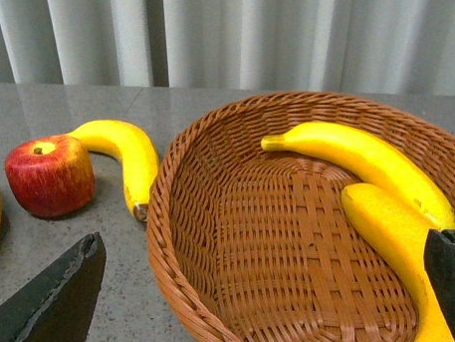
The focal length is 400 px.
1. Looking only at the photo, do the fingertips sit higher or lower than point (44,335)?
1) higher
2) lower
1
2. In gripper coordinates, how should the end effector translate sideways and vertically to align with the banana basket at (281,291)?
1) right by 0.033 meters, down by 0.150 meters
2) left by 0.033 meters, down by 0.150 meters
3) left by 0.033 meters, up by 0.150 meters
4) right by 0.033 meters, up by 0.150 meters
1
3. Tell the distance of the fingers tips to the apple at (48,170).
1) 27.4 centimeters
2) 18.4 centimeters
1
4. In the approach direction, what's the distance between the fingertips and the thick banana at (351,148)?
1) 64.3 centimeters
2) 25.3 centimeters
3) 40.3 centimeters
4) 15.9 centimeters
2
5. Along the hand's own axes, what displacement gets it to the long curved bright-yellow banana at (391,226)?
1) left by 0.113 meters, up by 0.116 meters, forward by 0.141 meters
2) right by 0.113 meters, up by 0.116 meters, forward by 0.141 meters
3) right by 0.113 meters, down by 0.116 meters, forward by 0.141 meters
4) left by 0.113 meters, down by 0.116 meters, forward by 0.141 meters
3
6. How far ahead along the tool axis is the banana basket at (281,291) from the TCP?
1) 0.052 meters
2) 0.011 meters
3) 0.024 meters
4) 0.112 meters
4
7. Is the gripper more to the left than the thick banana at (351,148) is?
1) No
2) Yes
2
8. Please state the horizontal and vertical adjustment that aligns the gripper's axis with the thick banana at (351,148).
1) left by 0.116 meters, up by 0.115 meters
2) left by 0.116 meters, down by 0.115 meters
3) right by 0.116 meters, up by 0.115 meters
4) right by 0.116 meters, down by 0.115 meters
4
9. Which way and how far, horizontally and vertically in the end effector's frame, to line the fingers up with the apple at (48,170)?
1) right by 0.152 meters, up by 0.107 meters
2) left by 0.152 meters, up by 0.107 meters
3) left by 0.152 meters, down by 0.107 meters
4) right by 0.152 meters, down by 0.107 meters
3
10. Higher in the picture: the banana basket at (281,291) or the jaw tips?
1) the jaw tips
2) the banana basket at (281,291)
1
